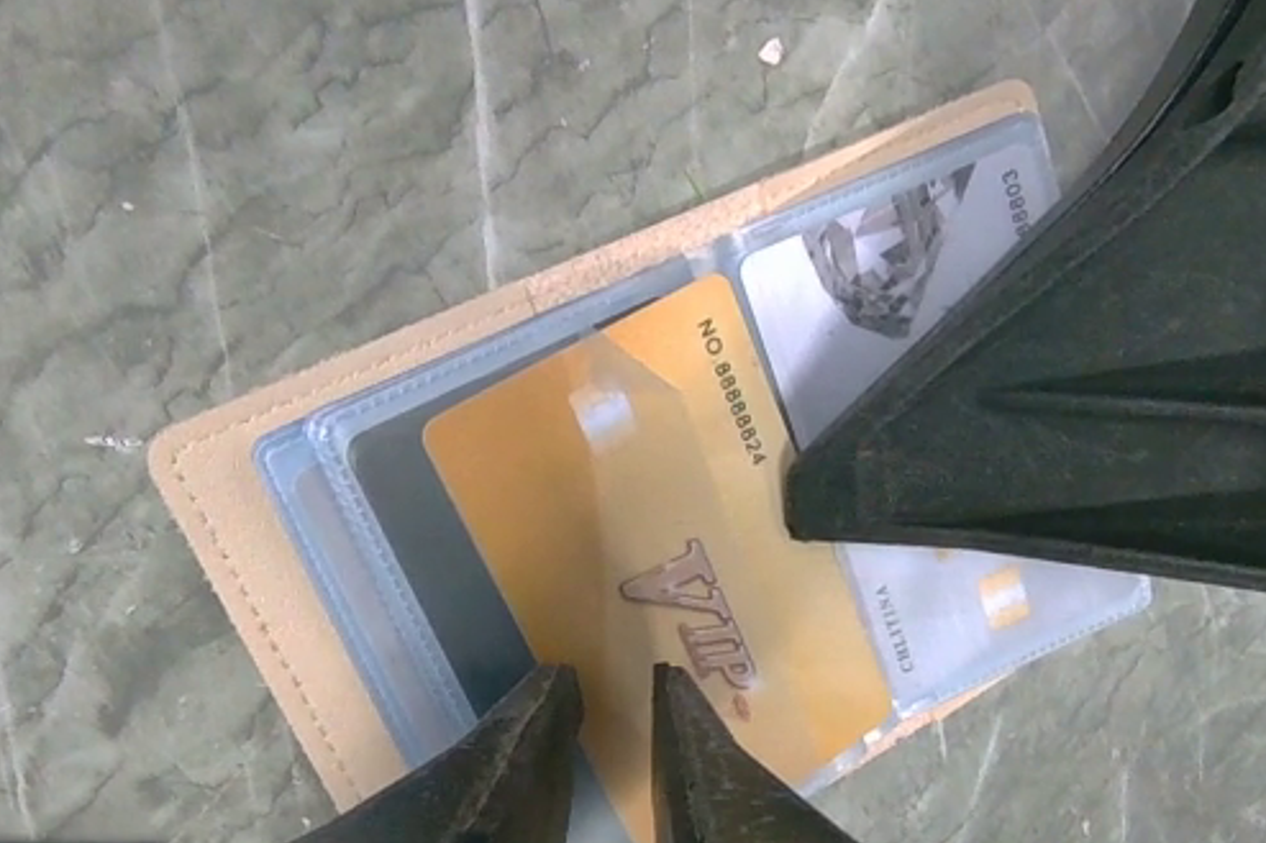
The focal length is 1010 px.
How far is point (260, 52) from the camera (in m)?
0.133
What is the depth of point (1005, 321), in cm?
14.1
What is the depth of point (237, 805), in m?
0.149
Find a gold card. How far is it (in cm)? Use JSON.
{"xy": [613, 472], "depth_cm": 15.5}
